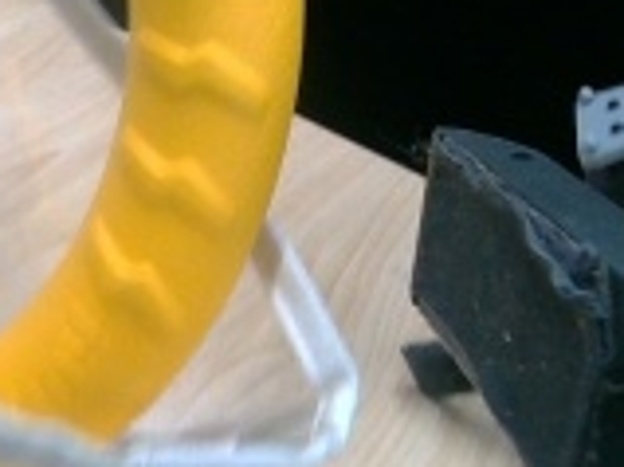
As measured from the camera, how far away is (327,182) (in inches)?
19.72

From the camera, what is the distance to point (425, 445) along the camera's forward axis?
1.185 feet

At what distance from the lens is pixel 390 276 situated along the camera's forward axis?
0.45 meters

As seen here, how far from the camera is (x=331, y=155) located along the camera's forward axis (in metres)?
0.53

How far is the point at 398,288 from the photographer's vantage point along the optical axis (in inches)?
17.41

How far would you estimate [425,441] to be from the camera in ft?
1.19

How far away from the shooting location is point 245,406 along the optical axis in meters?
0.35

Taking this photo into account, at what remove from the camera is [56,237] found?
0.39 metres

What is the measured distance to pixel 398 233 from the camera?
48.2 cm
